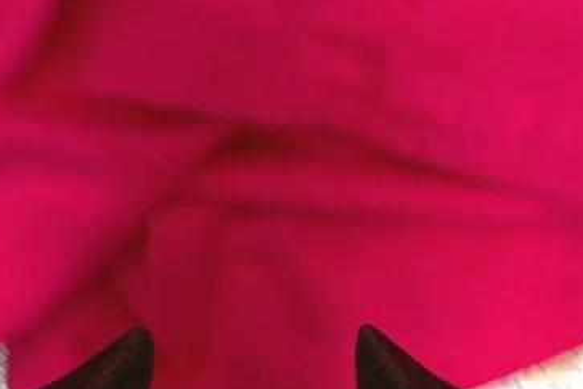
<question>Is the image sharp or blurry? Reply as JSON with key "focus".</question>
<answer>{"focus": "blurry"}</answer>
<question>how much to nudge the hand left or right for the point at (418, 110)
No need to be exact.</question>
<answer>right 4 cm</answer>
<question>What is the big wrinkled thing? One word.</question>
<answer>Fabric</answer>
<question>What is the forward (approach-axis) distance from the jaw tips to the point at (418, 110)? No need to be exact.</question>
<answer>6 cm</answer>
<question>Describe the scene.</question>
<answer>A pinkish-red piece of fabric with soft folds fills nearly the whole view. Two dark gripper tips show at the bottom edge, and a bit of pale surface is visible in the lower right corner.</answer>
